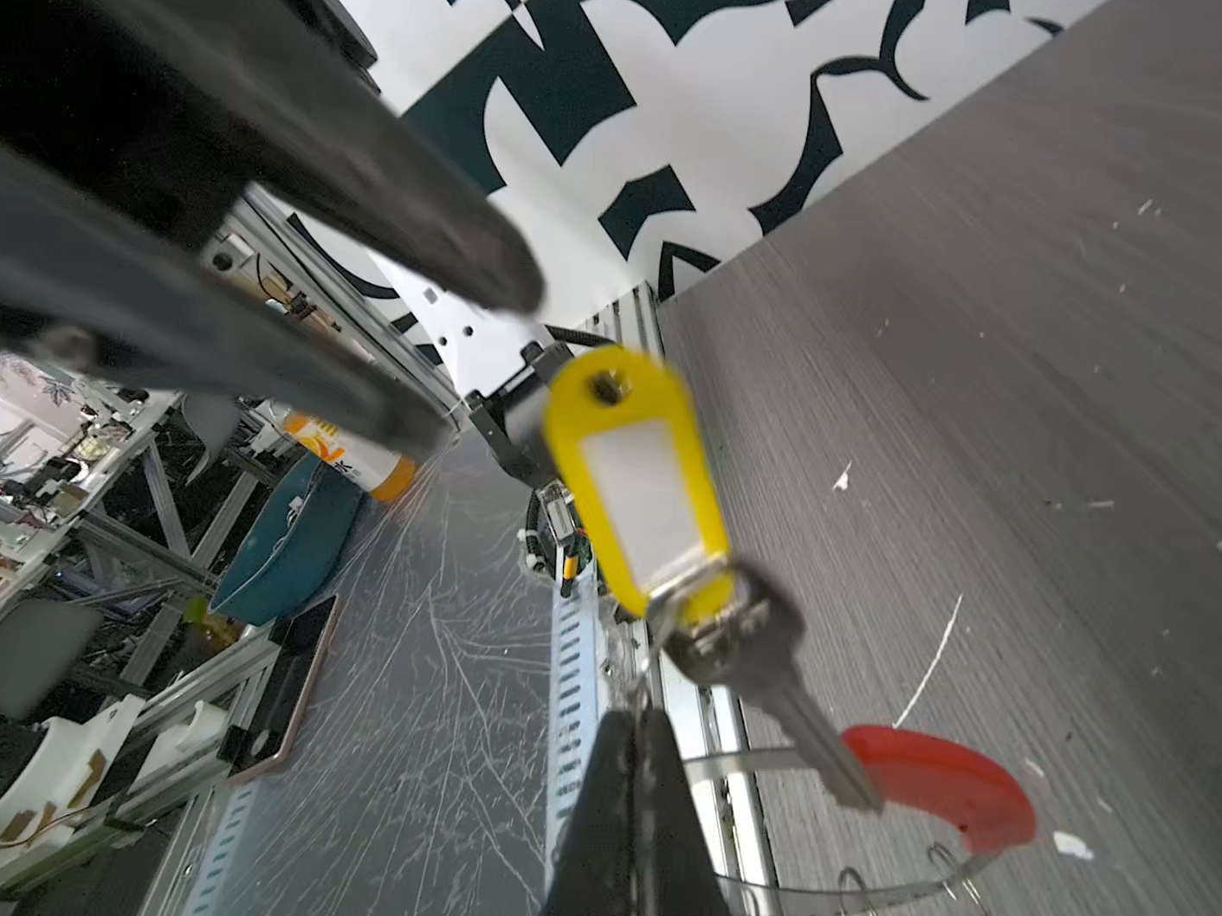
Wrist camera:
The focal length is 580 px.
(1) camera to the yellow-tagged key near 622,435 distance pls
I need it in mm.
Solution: 92 mm
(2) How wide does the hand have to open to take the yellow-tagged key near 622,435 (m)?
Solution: 0.022 m
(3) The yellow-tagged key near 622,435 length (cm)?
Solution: 3.7 cm
